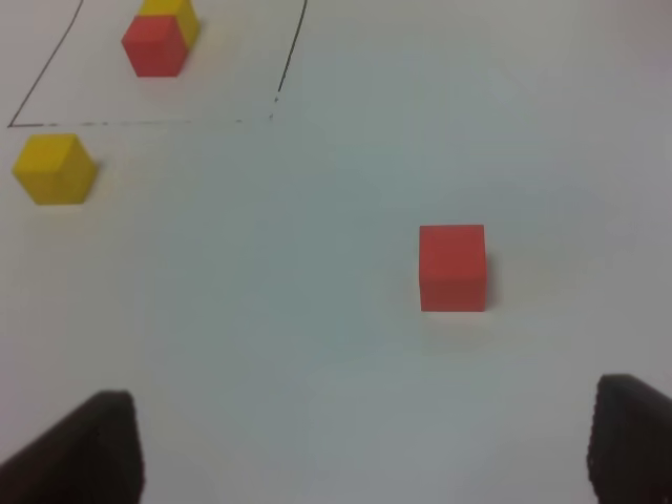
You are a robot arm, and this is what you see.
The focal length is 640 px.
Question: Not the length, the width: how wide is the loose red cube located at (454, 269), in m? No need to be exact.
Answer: 0.04 m

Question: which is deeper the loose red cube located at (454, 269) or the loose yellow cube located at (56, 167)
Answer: The loose yellow cube

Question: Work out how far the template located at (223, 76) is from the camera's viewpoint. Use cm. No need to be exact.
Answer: 60 cm

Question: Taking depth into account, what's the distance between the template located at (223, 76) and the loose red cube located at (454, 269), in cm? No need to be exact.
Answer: 33 cm

